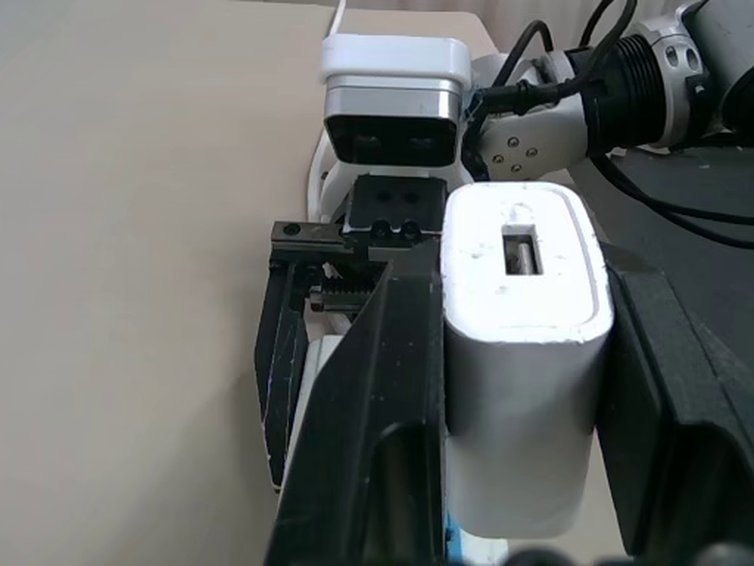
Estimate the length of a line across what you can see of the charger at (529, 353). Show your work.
Real span ≈ 5.7 cm
Edge pixels: (524, 183), (535, 537)
Span in the image = √((535 − 524)² + (537 − 183)²) = 354 px
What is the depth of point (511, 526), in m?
0.09
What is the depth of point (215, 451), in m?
0.20
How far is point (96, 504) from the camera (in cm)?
18.0
